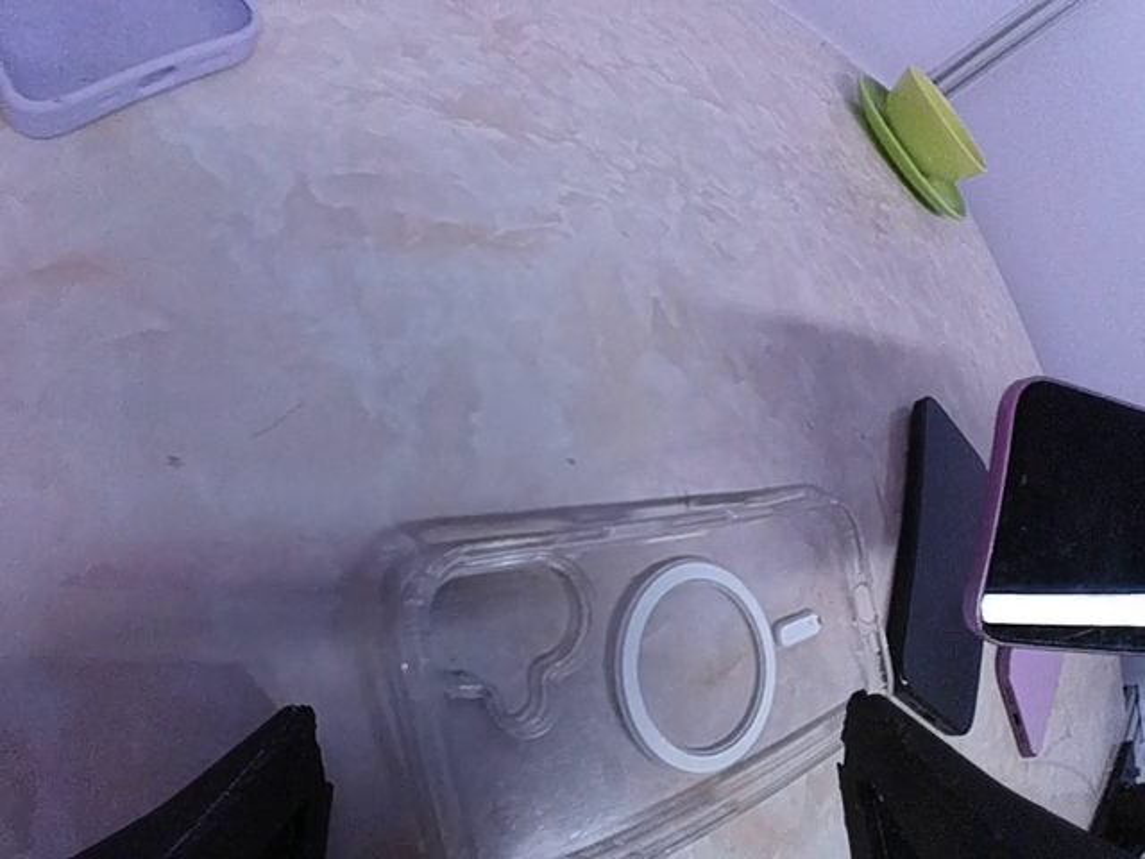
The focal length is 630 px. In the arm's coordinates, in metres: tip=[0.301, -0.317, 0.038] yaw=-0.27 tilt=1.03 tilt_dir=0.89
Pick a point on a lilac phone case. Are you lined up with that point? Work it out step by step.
Lilac phone case: at (81, 61)
Spot straight below the gripper: (497, 737)
Offset right in the image ≈ -0.134 m
Offset up in the image ≈ 0.138 m
Image right, in the arm's axes = (cos(yaw), sin(yaw)) = (cos(-0.27), sin(-0.27)) = (0.964, -0.267)
Image up, in the arm's axes = (-sin(yaw), cos(yaw)) = (0.267, 0.964)
Move = offset right * image right + offset up * image up = -0.134 * (0.964, -0.267) + 0.138 * (0.267, 0.964) = (-0.092, 0.169) m
New position = tip + move = (0.301, -0.317) + (-0.092, 0.169) = (0.209, -0.148) m
Length of the move = sqrt((-0.092)^2 + 0.169^2) = 0.192 m
Lined up (within 0.02 m)? 0.192 >= 0.02, so no
